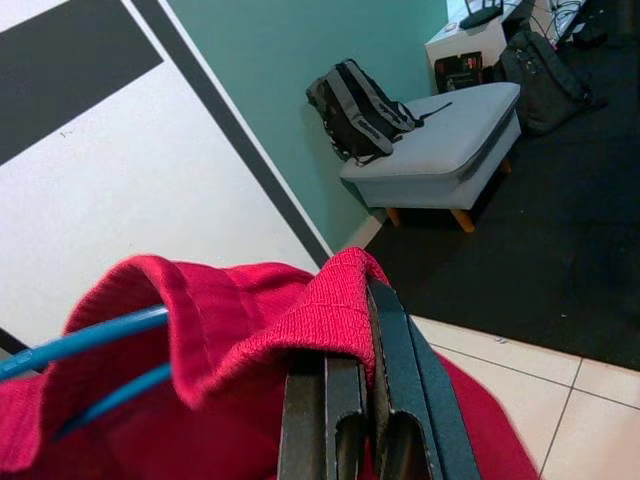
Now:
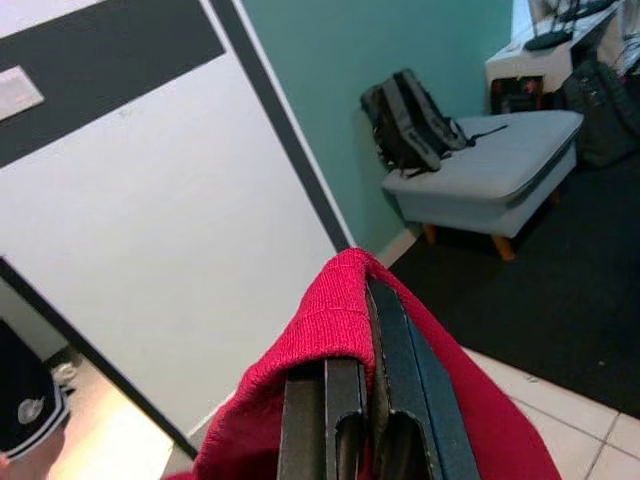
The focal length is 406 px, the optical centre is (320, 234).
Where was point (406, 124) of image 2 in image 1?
[354, 112]
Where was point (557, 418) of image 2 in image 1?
[528, 374]
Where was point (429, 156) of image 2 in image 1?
[381, 141]
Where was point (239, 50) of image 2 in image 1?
[177, 58]
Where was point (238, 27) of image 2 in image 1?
[172, 35]
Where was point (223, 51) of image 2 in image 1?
[161, 59]
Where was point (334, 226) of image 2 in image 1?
[298, 221]
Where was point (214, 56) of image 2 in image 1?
[152, 65]
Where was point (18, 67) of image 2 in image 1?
out of view
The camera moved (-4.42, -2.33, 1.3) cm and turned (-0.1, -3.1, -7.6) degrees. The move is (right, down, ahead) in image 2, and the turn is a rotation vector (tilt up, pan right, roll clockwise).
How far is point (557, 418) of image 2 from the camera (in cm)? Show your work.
In image 1: (528, 374)
Lens distortion: small
Corrected for the turn = (528, 374) rotated by (0.1, 3.1, 7.6) degrees = (535, 406)
Disparity in x = 535 - 557 = -22 px
Pixels from centre = 535 - 320 = 215 px
Depth = (focal length * move right - pixels from centre * move ahead) / disparity = (406 * (-4.42) - 215 * 1.3) / (-22) = (-1794.52 - 279.5) / (-22) = -2074.02 / (-22) = 94.3 cm
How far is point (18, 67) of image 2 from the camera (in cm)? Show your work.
In image 1: out of view, so can't triangulate
Depth by eye ≈ 89.2 cm
